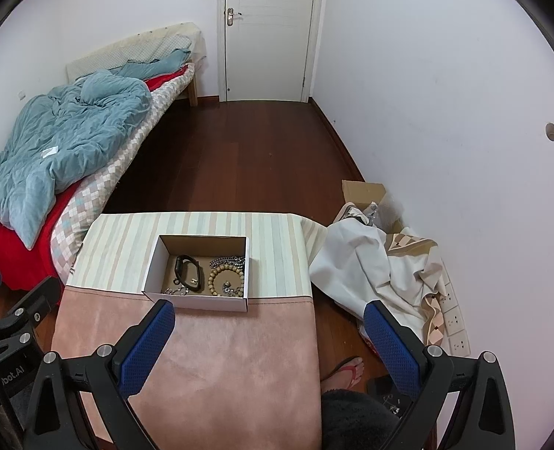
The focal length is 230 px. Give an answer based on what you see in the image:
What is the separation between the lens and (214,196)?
1.202 meters

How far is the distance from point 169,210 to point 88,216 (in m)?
0.588

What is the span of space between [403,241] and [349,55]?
4.276 feet

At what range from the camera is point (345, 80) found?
4.389ft

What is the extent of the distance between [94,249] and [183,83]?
59.57 inches

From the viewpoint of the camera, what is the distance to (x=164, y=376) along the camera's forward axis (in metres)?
0.294

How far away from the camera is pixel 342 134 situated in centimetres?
154.2

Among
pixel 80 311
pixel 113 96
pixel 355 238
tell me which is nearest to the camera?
pixel 80 311

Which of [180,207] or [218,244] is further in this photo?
[180,207]

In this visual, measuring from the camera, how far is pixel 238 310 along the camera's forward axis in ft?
1.247

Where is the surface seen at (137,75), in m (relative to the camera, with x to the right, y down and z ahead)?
(-1.201, -1.343, 1.384)

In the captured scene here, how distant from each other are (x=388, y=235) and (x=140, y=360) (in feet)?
3.047

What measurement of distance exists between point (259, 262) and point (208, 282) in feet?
0.371

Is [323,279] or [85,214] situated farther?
[323,279]

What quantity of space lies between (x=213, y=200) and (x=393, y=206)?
2.955ft

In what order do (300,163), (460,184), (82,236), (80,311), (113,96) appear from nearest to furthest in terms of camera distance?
(80,311) → (82,236) → (460,184) → (113,96) → (300,163)

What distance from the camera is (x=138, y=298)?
37.8 cm

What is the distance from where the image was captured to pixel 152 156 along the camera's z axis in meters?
1.411

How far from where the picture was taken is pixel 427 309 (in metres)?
0.618

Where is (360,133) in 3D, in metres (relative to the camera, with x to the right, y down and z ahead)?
(0.518, -0.568, 1.256)

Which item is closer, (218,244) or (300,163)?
(218,244)

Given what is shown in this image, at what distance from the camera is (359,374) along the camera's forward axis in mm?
641

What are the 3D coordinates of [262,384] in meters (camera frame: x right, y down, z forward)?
(-0.023, 0.264, 0.310)
